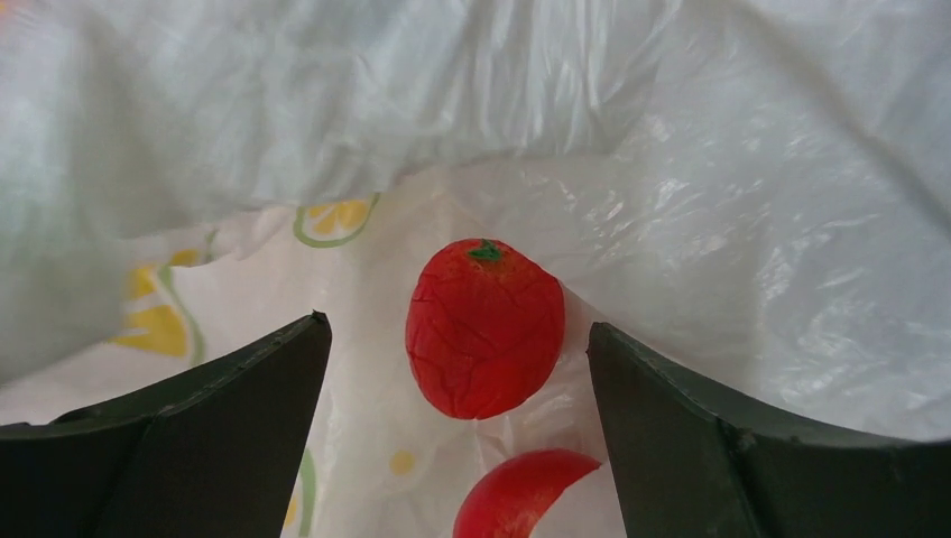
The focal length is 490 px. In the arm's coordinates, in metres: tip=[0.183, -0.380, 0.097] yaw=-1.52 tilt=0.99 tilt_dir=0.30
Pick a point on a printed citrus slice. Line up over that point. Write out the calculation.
Printed citrus slice: at (328, 224)
Where the gripper would land: (485, 326)
Error right in the image ≈ -0.110 m
Error up in the image ≈ 0.051 m
Image right, in the arm's axes = (cos(yaw), sin(yaw)) = (cos(-1.52), sin(-1.52)) = (0.051, -0.999)
Image up, in the arm's axes = (-sin(yaw), cos(yaw)) = (0.999, 0.051)
Move = error right * image right + error up * image up = -0.110 * (0.051, -0.999) + 0.051 * (0.999, 0.051) = (0.045, 0.112) m
New position = tip + move = (0.183, -0.380) + (0.045, 0.112) = (0.228, -0.268) m
Length of the move = sqrt(0.045^2 + 0.112^2) = 0.121 m
Already lined up (within 0.02 m)? 0.121 >= 0.02, so no
